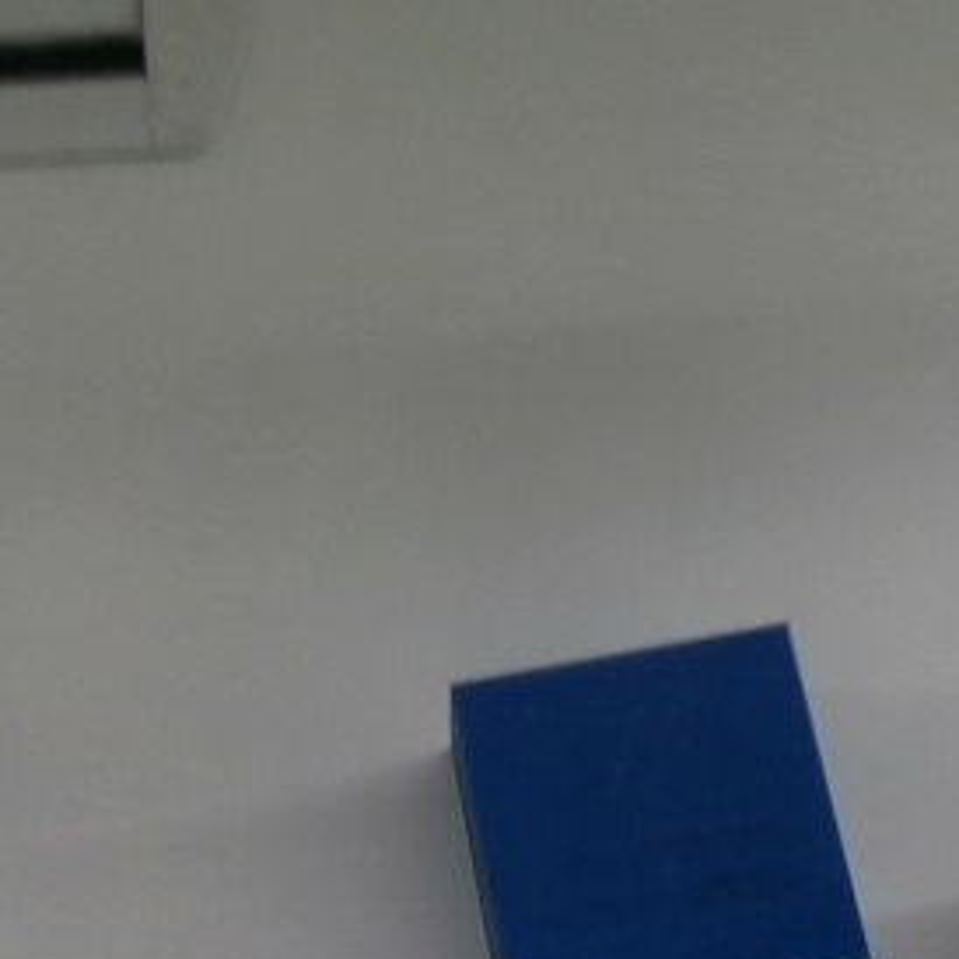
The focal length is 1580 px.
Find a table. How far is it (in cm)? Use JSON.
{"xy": [50, 603], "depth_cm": 27.2}
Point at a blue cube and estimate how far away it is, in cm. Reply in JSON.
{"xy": [652, 841], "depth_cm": 21.6}
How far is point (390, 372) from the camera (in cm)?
28.3
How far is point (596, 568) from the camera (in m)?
0.277
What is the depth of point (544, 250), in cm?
28.8
